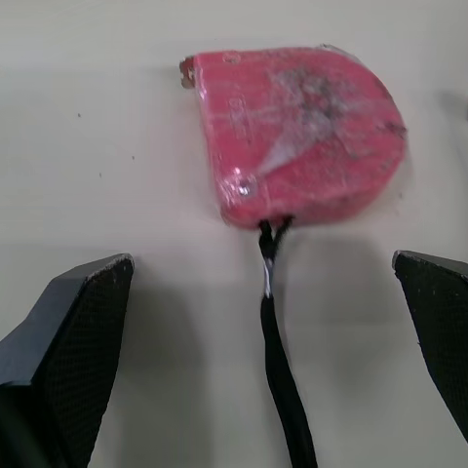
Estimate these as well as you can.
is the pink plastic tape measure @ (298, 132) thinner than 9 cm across yep
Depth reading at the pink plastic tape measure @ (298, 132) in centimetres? 10.3 cm
